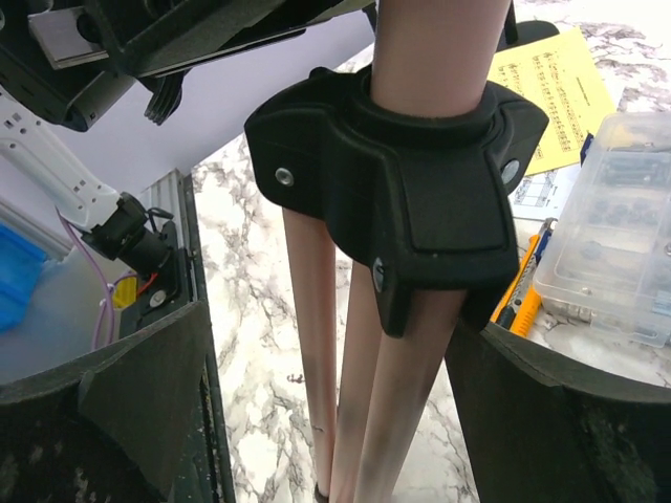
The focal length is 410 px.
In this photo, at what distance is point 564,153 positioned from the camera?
0.43 metres

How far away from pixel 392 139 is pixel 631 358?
317 mm

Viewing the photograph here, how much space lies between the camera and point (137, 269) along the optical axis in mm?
637

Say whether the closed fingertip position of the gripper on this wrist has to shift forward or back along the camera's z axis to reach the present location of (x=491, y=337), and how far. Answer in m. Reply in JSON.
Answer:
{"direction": "back", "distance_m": 0.047}

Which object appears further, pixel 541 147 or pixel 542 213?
pixel 541 147

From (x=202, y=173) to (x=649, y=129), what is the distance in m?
0.71

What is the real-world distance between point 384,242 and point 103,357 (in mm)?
71

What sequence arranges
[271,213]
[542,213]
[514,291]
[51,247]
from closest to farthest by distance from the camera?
[514,291], [542,213], [271,213], [51,247]

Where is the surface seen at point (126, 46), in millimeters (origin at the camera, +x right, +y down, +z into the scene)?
(-42, -41, 80)

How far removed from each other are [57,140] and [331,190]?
1.655 feet

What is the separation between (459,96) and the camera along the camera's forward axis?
0.217ft

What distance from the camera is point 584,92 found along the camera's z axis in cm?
46.1

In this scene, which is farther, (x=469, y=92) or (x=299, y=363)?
(x=299, y=363)

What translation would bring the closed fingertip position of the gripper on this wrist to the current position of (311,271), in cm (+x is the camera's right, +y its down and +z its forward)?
(-0.2, -1.5, -3.2)

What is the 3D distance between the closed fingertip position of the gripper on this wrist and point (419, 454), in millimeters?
230

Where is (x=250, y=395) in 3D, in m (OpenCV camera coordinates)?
(-0.093, 0.148, 0.431)

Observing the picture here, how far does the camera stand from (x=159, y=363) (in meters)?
0.11

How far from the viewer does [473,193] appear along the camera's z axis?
6.5cm

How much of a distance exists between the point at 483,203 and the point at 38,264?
3.499ft

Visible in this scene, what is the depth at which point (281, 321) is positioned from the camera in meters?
0.47

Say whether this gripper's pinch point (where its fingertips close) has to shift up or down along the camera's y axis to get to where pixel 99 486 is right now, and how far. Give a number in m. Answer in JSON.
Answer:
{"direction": "down", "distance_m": 0.027}

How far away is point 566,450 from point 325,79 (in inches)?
3.10

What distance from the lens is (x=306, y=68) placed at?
830mm

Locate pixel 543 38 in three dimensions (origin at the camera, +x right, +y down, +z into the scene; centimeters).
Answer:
(26.9, -28.5, 53.4)

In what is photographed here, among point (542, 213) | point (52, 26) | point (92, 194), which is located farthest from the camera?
point (92, 194)

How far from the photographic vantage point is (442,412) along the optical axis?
1.088 feet

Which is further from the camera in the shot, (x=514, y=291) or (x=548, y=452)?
(x=514, y=291)
